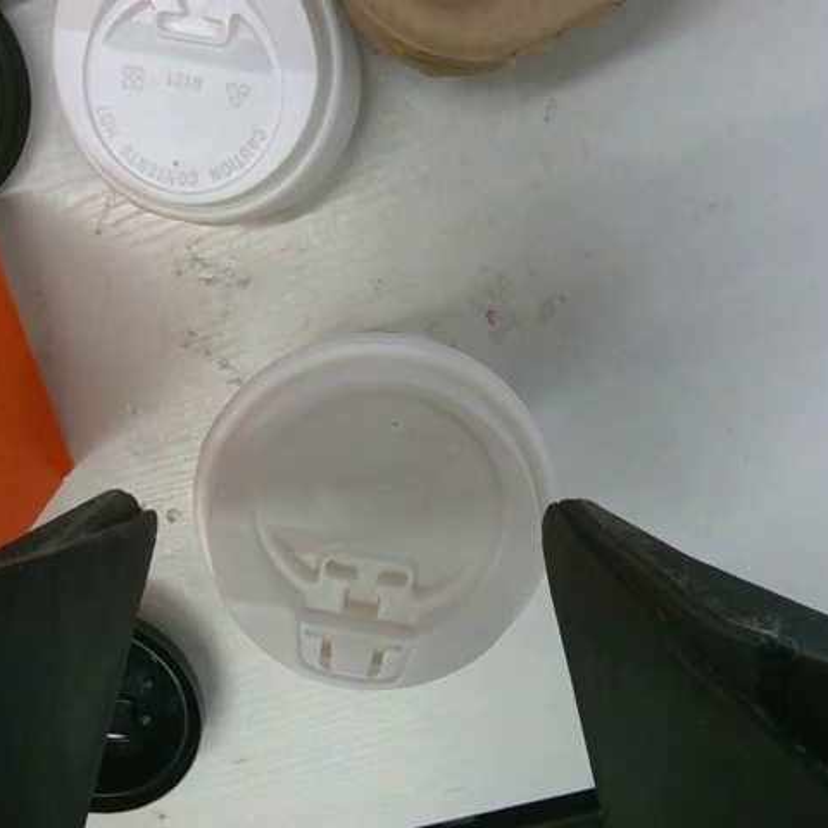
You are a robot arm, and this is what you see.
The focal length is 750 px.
please estimate depth for the white lid at x=376, y=470
Round it.
Answer:
About 7in from the camera.
